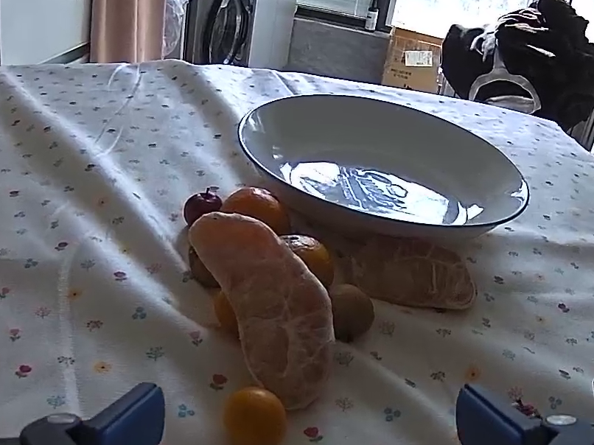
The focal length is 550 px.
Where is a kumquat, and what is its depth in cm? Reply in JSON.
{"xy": [255, 422], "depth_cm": 19.9}
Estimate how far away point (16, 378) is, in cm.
21.0
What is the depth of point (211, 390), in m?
0.23
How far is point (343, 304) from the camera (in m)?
0.26
